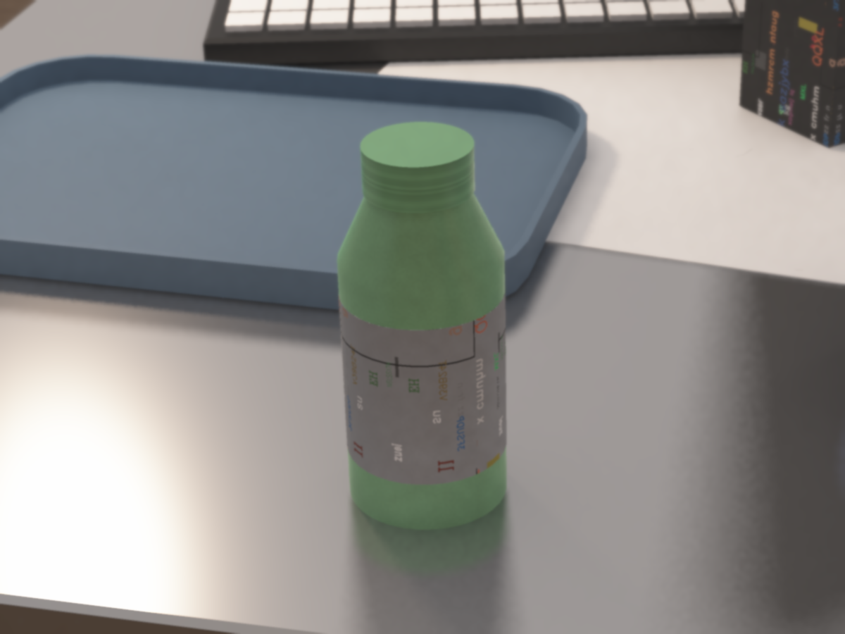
Is the bottle at (423, 334) further away from the camera than the tray at (247, 170)? True or false?
False

Which is the more distant of the point at (739, 275) and the point at (234, 34)? Answer in a sentence.
Checking the point at (739, 275) against the point at (234, 34), the farther from the camera turns out to be the point at (234, 34).

Find the depth of the point at (357, 339). Answer in a sentence.
Measured from the camera, the point at (357, 339) is 51.5 cm away.

Find the distance between the point at (816, 103) and the camera. Answer in a sentence.
The distance from the camera to the point at (816, 103) is 75.3 cm.

What is the depth value of the point at (822, 91)? Answer in a sentence.
From the viewpoint of this photo, the point at (822, 91) is 74.8 cm away.

Work out how far the point at (329, 179) is from the camera's viewpoint. Answer in a sentence.
The camera is separated from the point at (329, 179) by 73.6 cm.

From this vantage point, how far off is the point at (660, 300)? Answer in a sentence.
Along the camera's viewing axis, the point at (660, 300) is 64.9 cm out.

